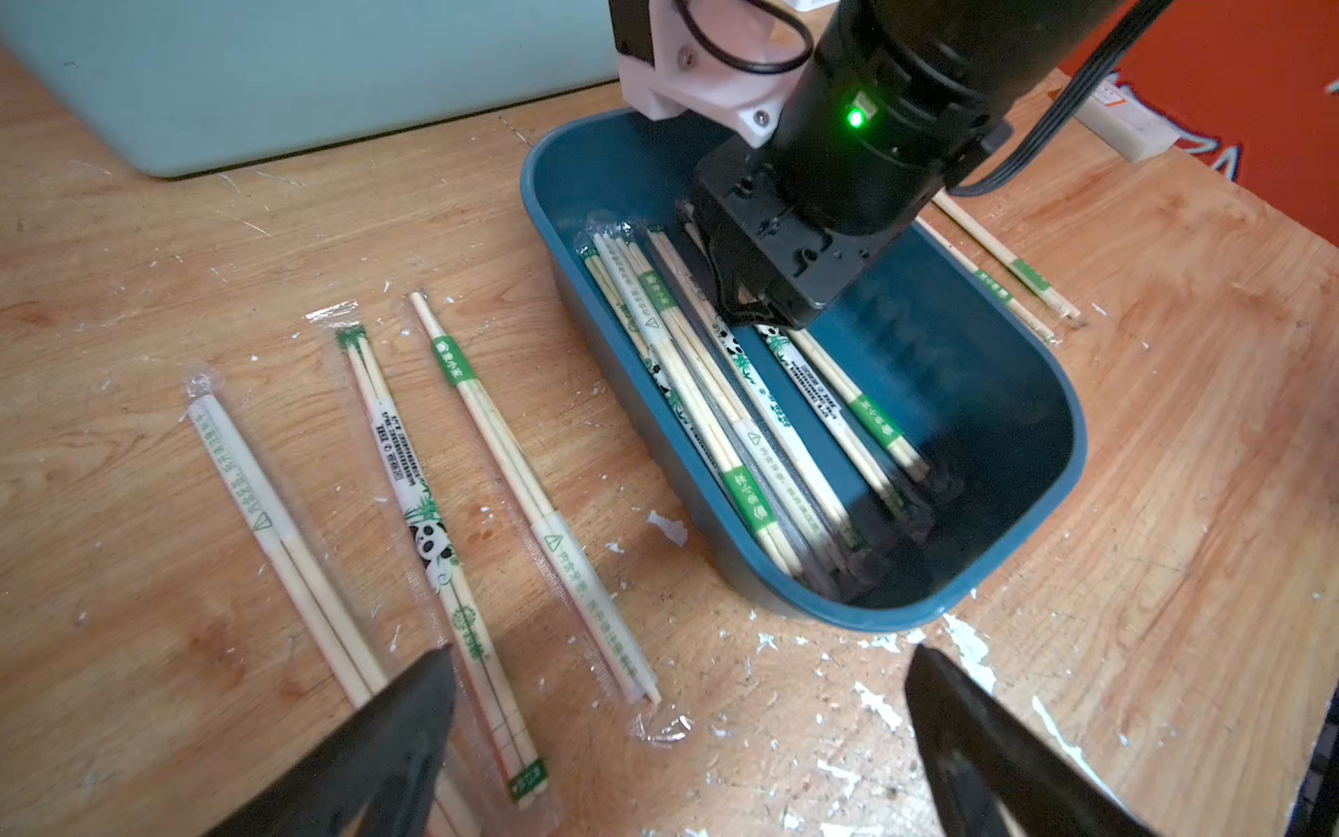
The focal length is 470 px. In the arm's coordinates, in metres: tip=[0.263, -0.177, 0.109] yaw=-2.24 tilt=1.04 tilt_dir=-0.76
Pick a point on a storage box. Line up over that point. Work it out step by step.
Storage box: pixel (978, 376)
Going straight down, the gripper lands at: (642, 692)
Error right in the image ≈ 0.154 m
Error up in the image ≈ 0.120 m
Image right, in the arm's axes = (cos(yaw), sin(yaw)) = (cos(-2.24), sin(-2.24)) = (-0.620, -0.784)
Image up, in the arm's axes = (-sin(yaw), cos(yaw)) = (0.784, -0.620)
Move = error right · image right + error up · image up = 0.154 · (-0.620, -0.784) + 0.120 · (0.784, -0.620) = (-0.001, -0.195) m
Goal = tip + move = (0.263, -0.177) + (-0.001, -0.195) = (0.262, -0.372) m
Distance to move = √((-0.001)² + (-0.195)²) = 0.195 m
Lined up before the move (within 0.02 m)? 0.195 ≥ 0.02, so no
